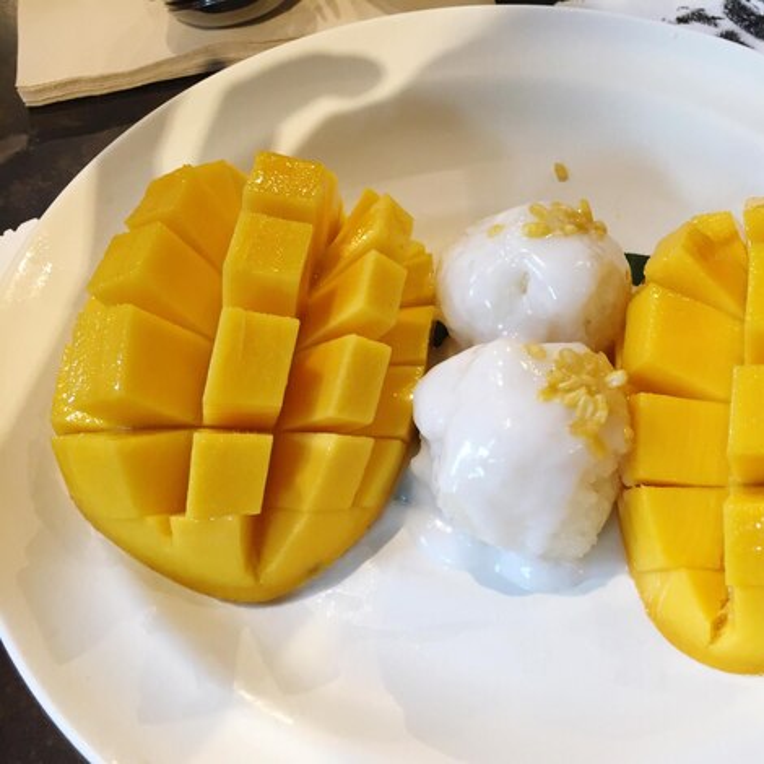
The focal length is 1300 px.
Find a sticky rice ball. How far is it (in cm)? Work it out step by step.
Position in the image: (524, 444)
Opposite edges: (470, 348), (584, 553)
Apparent size = √((584 − 470)² + (553 − 348)²) = 235 px
True size ≈ 5.5 cm
Depth = focal length × true size / apparent size = 1300 × 5.5 / 235 = 30.4 cm
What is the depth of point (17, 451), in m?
0.320
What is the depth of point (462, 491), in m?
0.308
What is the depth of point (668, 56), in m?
0.378
